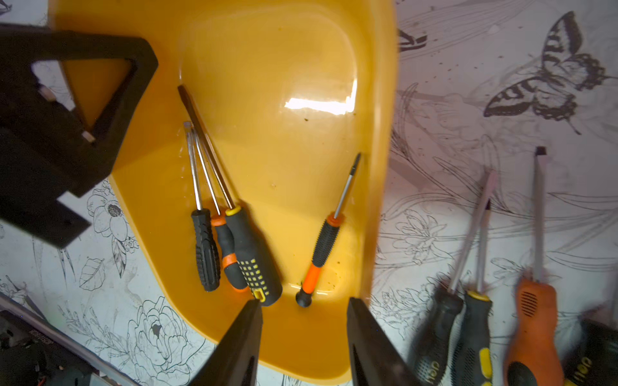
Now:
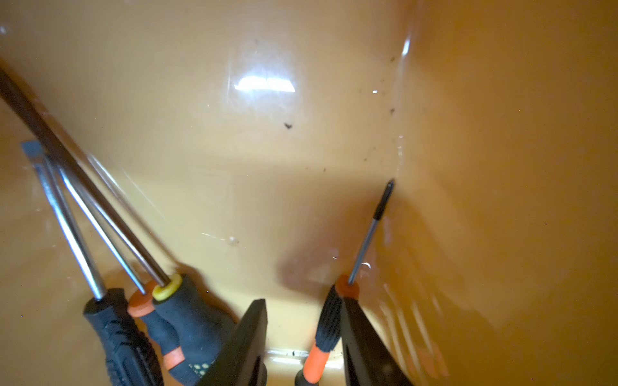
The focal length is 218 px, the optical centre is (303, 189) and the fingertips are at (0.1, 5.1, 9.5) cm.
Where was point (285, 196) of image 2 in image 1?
[301, 158]
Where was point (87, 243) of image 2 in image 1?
[199, 180]
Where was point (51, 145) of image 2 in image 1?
[196, 124]
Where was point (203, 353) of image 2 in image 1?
[247, 253]
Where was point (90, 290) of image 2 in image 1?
[195, 204]
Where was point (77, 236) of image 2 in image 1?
[195, 174]
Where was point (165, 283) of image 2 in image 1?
[232, 207]
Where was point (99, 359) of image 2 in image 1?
[192, 247]
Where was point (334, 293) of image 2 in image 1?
[326, 224]
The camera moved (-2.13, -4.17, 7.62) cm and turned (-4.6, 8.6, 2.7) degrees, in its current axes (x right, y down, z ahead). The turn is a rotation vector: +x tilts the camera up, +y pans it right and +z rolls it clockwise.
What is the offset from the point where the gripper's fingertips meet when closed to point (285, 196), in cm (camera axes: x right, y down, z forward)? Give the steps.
Same point in image 1: (301, 158)
Lens distortion: small, but non-square pixels can throw off triangulation
Depth ≈ 9.1 cm
Right of the camera = (x - centre x) · depth / focal length = (285 - 303) · 9.1 / 218 = -0.8 cm
Down from the camera = (y - centre y) · depth / focal length = (196 - 189) · 9.1 / 218 = 0.3 cm
From the fingertips = (right, down, depth) - fingertips = (-0.8, 0.3, 9.1) - (0.1, 5.1, 9.5) = (-0.9, -4.8, -0.4) cm
Between the fingers? no
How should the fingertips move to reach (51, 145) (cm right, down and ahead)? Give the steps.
Same point in image 1: (196, 124)
Lens distortion: small
Without the rotation = (196, 124) rotated by (4.6, -8.6, -2.7) degrees = (144, 104)
Parallax in x = 144 - 51 = 93 px
Pixels from centre = 144 - 303 = -159 px
Depth = (focal length · move right - pixels from centre · move ahead) / parallax = (218 · (-2.13) - (-159) · 7.62) / 93 = (-464.34 - (-1211.58)) / 93 = 747.24 / 93 = 8.0 cm
Right of the camera = (x - centre x) · depth / focal length = (51 - 303) · 8.0 / 218 = -9.2 cm
Down from the camera = (y - centre y) · depth / focal length = (145 - 189) · 8.0 / 218 = -1.6 cm
From the fingertips = (right, down, depth) - fingertips = (-9.2, -1.6, 8.0) - (0.1, 5.1, 9.5) = (-9.3, -6.7, -1.5) cm
Between the fingers? no
